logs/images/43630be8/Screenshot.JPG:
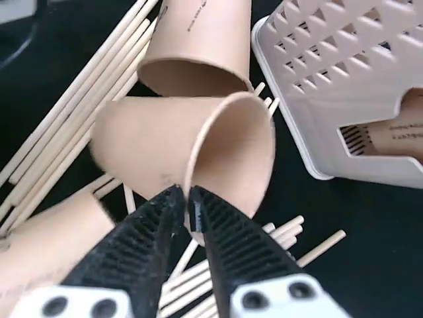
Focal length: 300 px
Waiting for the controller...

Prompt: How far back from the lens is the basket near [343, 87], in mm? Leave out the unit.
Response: 186

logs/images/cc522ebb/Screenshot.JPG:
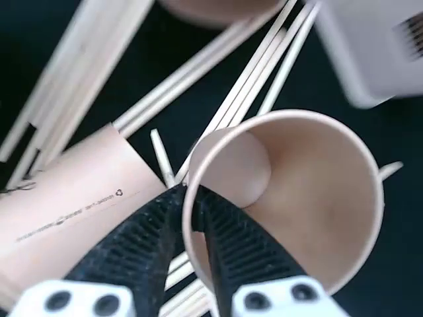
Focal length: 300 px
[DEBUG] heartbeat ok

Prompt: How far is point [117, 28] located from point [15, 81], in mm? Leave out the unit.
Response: 74

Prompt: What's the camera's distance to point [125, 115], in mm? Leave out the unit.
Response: 204

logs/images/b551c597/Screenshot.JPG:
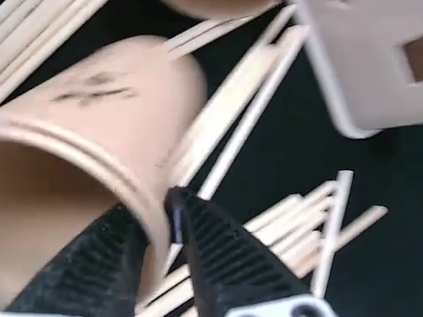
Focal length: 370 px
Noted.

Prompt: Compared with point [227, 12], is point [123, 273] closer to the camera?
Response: Yes.

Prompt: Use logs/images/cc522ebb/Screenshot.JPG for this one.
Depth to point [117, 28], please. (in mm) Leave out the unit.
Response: 199

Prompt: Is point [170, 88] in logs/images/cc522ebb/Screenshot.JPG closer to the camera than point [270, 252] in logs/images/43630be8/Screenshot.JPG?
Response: No.

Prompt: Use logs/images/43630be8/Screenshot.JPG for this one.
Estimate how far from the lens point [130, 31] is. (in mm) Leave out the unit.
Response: 223

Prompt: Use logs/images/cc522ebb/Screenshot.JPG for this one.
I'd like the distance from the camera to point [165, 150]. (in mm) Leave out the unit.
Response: 210

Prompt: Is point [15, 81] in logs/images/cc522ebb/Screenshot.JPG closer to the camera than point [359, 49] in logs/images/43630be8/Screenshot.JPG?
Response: No.

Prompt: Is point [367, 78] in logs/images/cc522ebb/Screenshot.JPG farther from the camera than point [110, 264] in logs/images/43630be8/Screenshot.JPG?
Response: Yes.

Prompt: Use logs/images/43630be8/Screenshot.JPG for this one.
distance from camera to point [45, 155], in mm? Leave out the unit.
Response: 211

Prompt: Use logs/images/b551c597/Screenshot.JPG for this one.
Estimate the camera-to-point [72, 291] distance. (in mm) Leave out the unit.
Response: 86

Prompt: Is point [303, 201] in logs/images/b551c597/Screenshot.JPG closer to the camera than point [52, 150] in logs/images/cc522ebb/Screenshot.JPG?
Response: No.

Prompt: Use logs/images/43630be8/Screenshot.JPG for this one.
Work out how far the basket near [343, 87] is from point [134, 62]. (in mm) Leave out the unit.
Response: 148

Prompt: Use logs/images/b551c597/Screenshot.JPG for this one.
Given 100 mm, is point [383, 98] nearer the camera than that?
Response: No.

